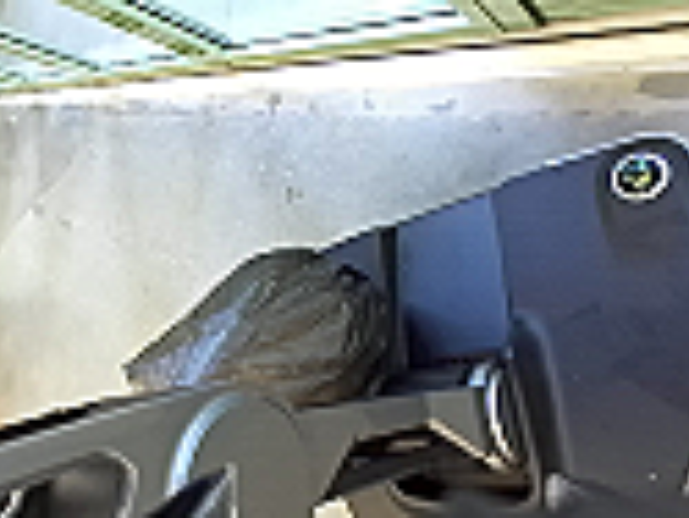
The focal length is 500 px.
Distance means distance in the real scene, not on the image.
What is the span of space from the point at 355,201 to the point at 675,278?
0.740 metres

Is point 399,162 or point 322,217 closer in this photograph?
point 399,162

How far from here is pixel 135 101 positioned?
1.967 metres

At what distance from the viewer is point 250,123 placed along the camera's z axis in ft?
4.801

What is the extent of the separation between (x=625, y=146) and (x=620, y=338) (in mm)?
216

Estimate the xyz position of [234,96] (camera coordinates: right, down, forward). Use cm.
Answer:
(-34.0, -50.2, 152.1)

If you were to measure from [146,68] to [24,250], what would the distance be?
1.747 metres

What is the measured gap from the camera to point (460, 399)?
0.540 meters

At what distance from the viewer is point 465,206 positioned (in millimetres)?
701

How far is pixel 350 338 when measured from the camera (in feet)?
2.078

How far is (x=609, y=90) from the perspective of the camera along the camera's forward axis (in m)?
0.826

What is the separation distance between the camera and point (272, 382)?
611mm

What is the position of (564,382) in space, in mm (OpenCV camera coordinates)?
(257, 146, 594)

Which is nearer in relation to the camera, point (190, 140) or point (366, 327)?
point (366, 327)

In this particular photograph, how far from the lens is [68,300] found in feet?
7.946

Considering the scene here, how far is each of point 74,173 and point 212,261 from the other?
4.151 feet

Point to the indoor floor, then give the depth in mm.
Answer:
[151, 179], 1868 mm

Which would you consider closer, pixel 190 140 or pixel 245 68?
pixel 245 68
